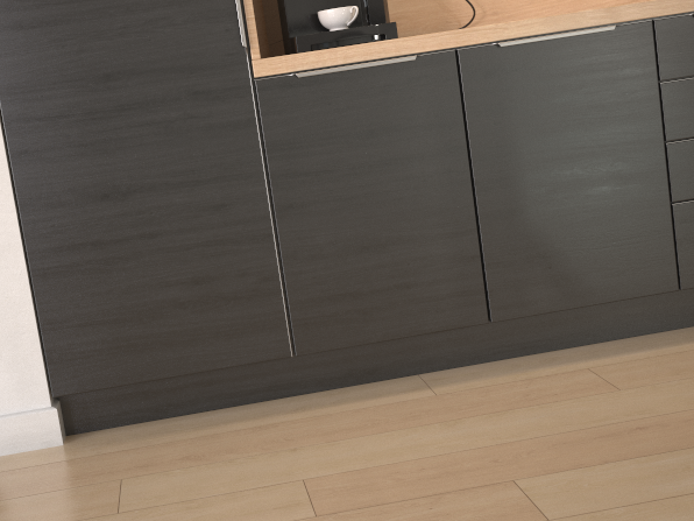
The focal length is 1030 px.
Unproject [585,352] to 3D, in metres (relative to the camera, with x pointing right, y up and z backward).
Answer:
(0.60, -0.23, -2.70)

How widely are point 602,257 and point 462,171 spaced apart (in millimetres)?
425

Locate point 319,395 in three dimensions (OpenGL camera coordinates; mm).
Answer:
(-70, -338, -2620)

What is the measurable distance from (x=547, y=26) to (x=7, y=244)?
1409 mm

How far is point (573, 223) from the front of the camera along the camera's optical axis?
2.64 meters

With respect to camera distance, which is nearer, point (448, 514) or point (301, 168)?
point (448, 514)

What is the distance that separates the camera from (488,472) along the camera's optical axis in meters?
2.04

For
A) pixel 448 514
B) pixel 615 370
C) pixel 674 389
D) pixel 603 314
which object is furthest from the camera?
pixel 603 314

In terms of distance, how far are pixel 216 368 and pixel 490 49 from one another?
1.03 meters

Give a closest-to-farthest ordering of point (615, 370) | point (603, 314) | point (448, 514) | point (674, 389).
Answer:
point (448, 514) < point (674, 389) < point (615, 370) < point (603, 314)

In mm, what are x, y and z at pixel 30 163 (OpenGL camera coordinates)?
(-746, 227, -2379)

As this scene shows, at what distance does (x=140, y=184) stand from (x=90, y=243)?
185mm

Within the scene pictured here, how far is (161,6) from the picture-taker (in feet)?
7.79

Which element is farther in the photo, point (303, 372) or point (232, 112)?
point (303, 372)

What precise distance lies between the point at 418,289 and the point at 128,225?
2.40ft

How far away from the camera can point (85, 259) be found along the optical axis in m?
2.44

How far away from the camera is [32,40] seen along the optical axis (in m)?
2.33

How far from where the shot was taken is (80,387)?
2489mm

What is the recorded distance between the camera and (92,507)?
6.87 feet

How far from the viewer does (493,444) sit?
2173 mm

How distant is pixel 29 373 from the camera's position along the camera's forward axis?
2459 millimetres

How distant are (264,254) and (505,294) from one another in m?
0.62

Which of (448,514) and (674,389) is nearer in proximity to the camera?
(448,514)
